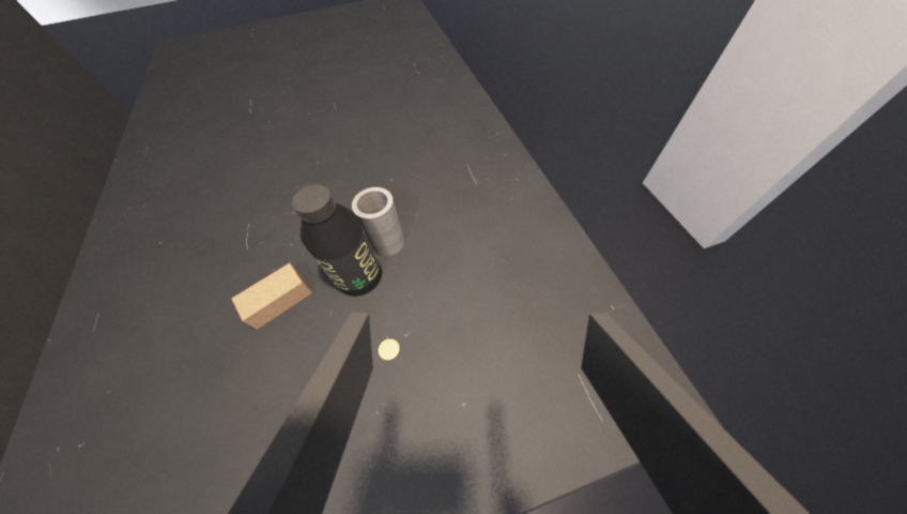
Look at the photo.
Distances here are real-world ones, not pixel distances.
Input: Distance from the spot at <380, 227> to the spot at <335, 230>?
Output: 6.4 centimetres
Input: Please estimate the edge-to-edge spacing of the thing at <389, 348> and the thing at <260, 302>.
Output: 10.2 centimetres
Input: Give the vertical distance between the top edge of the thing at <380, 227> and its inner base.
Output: 6.3 centimetres
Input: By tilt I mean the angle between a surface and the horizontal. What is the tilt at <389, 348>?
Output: 0 deg
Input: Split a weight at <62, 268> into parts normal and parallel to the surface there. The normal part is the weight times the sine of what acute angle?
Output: 0 deg
